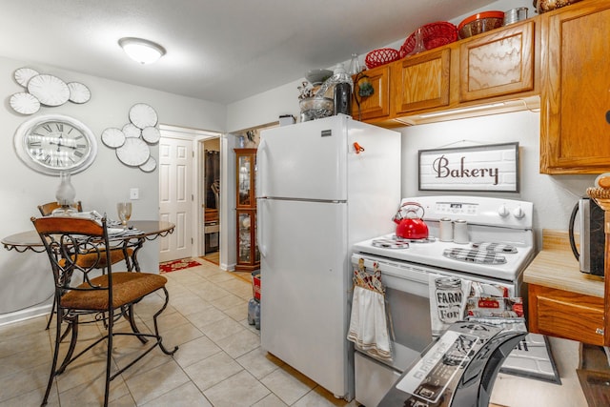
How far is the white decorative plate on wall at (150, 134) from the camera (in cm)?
342.6
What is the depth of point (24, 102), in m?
2.680
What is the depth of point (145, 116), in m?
3.362
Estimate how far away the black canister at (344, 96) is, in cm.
202.1
